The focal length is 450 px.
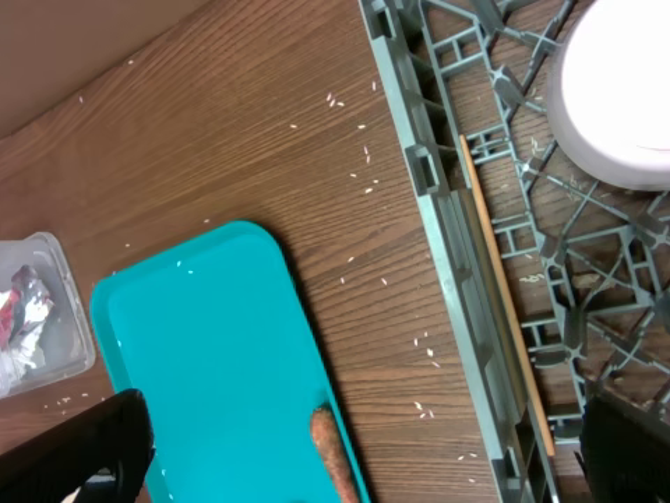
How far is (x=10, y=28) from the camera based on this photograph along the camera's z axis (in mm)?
411

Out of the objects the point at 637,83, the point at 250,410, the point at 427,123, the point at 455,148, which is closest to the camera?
the point at 637,83

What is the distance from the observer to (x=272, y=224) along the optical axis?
1.435 ft

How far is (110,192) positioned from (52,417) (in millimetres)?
362

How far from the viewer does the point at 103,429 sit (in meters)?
0.082

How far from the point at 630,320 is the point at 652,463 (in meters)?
0.273

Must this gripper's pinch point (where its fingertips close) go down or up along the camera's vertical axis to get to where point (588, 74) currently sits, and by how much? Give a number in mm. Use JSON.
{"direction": "up", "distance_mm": 121}

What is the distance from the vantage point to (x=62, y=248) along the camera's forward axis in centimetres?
60.9

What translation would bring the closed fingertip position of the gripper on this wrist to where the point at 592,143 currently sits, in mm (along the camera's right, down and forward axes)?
(124, -89, 124)

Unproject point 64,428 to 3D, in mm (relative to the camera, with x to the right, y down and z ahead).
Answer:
(-44, 29, 77)

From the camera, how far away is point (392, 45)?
265mm

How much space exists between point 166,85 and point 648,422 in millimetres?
508

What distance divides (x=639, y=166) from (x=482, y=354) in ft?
0.430

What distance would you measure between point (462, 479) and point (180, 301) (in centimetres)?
33.6

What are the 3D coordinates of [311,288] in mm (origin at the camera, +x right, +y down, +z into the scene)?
(-21, 34, 425)

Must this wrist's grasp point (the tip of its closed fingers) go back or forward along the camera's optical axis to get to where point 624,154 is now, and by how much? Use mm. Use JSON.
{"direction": "forward", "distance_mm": 117}

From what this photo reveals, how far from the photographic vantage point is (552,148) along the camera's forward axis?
306 mm

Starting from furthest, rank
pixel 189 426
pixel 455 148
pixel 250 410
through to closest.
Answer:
pixel 189 426 > pixel 250 410 > pixel 455 148

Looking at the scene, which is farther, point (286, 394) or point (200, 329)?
point (200, 329)

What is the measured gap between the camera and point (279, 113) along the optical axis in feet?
1.368

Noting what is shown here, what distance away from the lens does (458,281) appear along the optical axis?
0.261m

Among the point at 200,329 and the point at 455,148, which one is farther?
the point at 200,329

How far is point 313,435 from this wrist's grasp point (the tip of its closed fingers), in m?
0.347

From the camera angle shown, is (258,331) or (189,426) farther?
(189,426)

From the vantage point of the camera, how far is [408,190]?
14.40 inches

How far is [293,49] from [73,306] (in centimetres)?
44.2

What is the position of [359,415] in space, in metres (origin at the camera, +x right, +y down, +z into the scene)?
(0.023, 0.152, 0.419)
